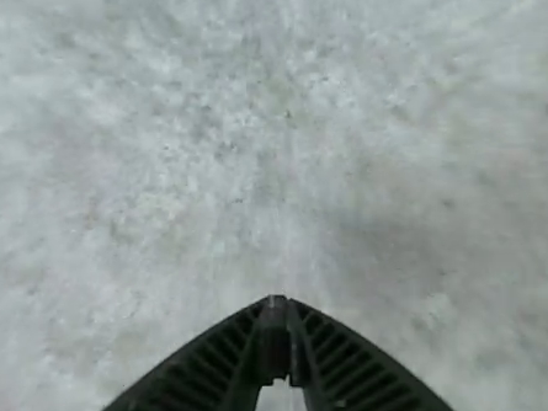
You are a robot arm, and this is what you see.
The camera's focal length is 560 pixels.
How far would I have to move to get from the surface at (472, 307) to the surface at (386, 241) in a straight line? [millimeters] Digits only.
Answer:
32
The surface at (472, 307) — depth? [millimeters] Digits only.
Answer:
154
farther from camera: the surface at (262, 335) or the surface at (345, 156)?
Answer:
surface at (345, 156)
